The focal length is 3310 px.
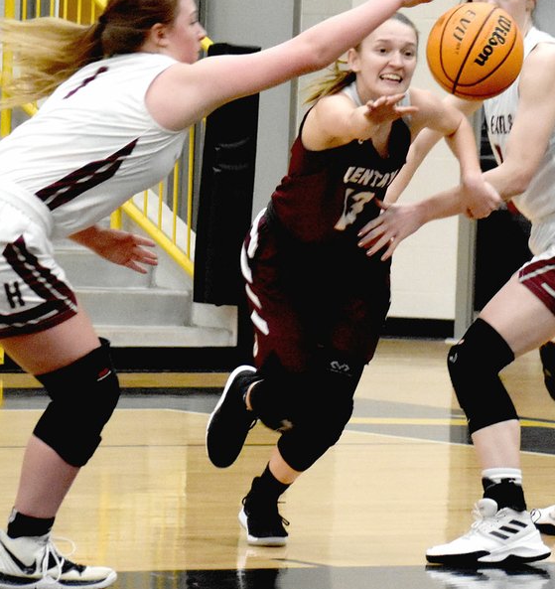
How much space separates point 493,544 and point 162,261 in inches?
396

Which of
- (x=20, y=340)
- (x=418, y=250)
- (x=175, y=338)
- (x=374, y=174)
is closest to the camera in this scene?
(x=20, y=340)

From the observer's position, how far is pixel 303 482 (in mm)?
11416

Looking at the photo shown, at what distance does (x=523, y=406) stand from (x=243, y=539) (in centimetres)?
738

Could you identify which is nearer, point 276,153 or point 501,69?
point 501,69

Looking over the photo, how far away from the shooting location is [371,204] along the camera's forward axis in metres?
8.82

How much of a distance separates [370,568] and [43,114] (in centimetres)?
166

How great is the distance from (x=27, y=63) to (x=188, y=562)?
1.37m

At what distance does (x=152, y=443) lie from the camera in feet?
41.7

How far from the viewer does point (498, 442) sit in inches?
341

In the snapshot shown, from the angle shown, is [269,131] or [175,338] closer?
[175,338]

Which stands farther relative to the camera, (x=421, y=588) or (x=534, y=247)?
(x=534, y=247)

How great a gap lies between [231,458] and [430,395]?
722 centimetres

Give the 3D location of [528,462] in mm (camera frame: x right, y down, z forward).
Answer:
(953, 636, 12562)

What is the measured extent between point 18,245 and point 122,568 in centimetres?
135

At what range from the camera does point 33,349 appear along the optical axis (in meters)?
7.22

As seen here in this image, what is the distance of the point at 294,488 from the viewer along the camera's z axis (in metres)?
11.1

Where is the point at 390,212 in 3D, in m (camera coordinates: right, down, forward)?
(0.29, -0.21, 8.56)

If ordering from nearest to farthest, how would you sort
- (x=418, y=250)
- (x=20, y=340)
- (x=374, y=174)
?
(x=20, y=340) < (x=374, y=174) < (x=418, y=250)

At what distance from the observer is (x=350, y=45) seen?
7147 millimetres

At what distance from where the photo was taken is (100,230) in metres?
7.98

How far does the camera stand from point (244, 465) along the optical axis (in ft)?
39.0

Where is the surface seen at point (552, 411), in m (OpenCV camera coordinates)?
(1.33, 0.57, 16.00)
